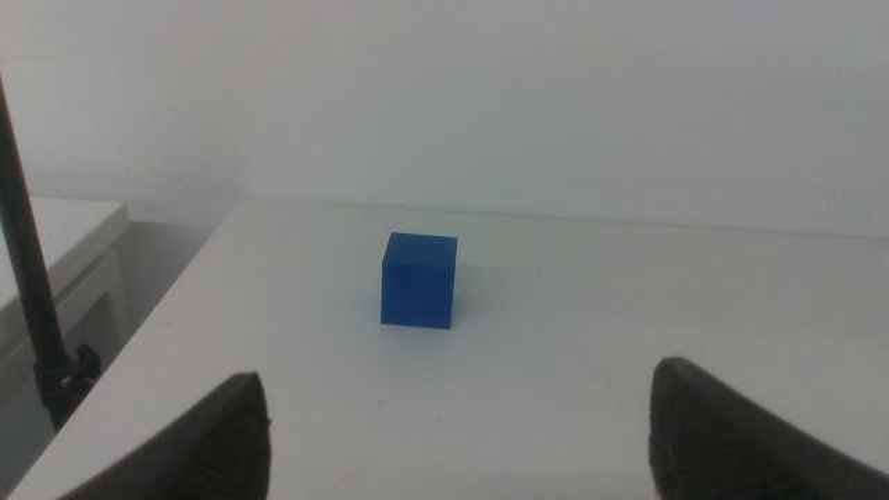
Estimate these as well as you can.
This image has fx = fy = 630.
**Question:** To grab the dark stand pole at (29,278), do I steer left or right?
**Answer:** Left

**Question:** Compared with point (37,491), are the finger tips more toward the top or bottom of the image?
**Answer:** Top

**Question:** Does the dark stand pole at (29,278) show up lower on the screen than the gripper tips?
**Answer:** No

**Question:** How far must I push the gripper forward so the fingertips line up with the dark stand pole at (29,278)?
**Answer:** 29.7 cm

